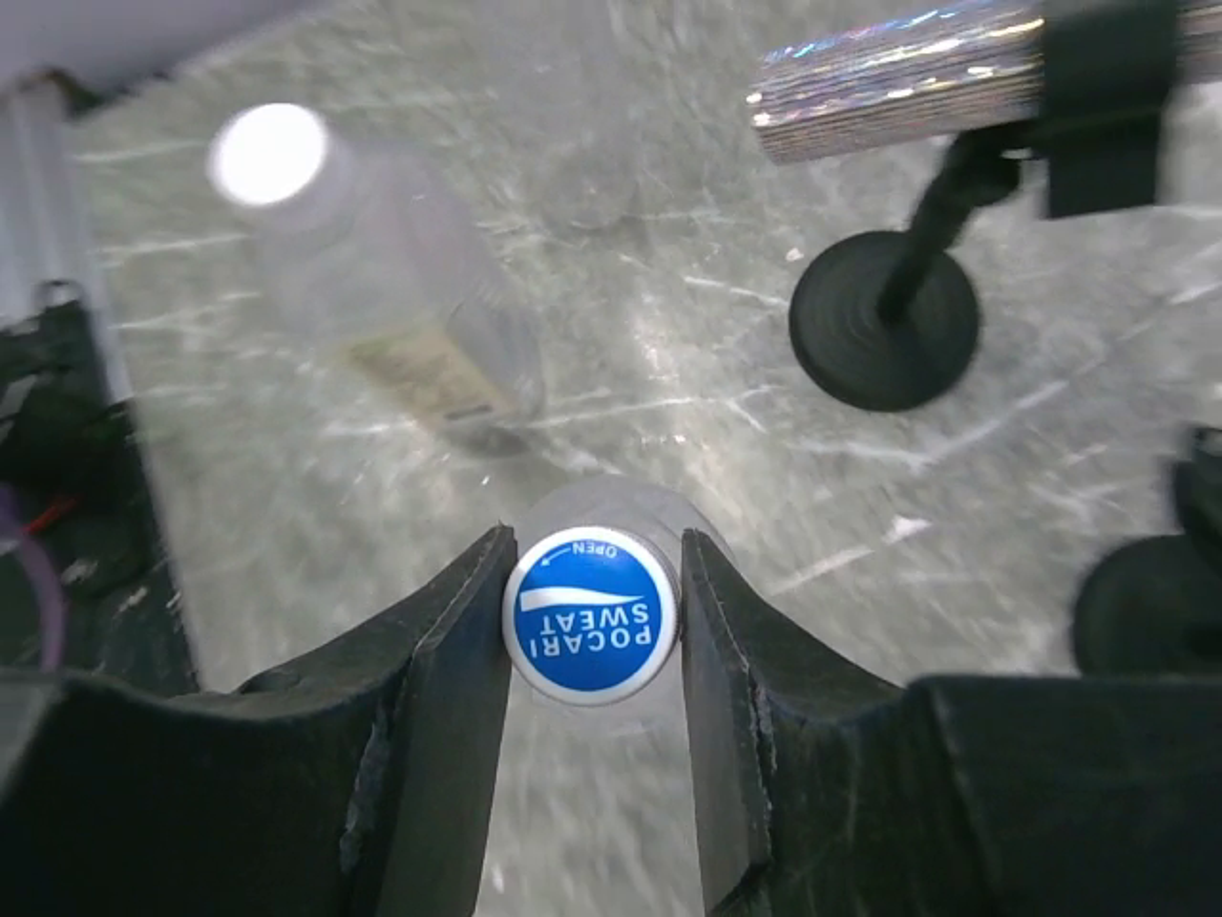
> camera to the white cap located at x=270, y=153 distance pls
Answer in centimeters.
24.8 cm
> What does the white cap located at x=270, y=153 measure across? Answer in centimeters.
4.2 cm
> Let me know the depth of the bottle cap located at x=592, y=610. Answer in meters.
0.123 m
